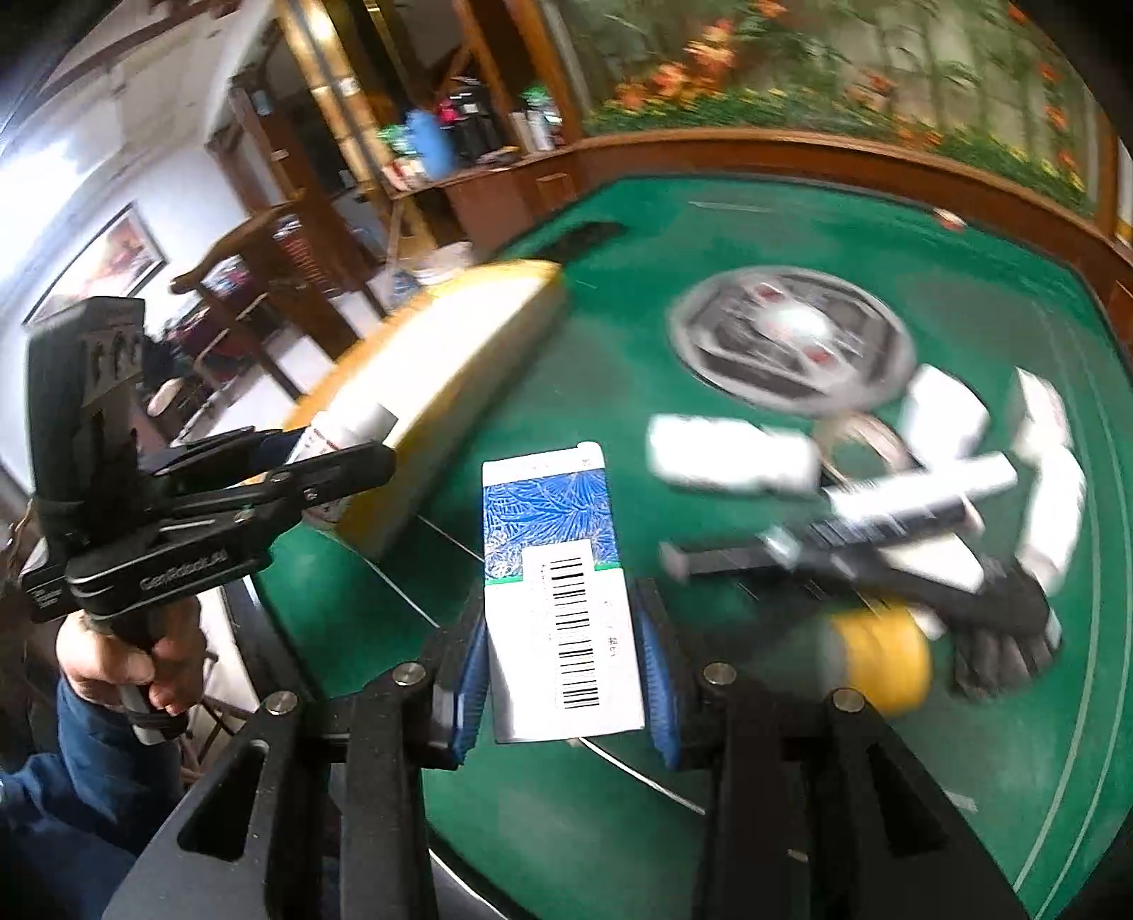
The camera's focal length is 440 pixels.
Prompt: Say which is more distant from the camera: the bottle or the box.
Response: the bottle

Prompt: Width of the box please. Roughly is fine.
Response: 35 mm

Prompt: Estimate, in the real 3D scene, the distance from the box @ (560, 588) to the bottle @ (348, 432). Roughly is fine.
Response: 115 mm

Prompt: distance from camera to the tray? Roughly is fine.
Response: 287 mm

